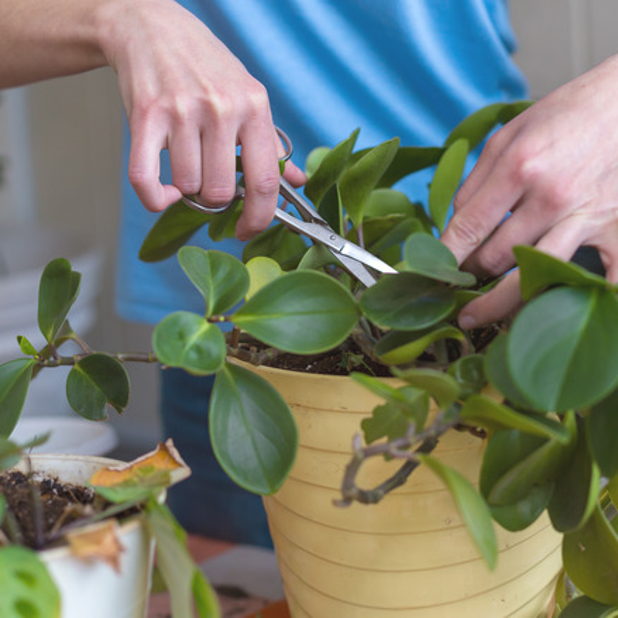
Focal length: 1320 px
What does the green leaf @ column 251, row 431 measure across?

1.7 inches

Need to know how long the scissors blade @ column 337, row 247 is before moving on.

3.2 inches

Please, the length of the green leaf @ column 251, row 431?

2.7 inches

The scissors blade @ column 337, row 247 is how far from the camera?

31.3 inches

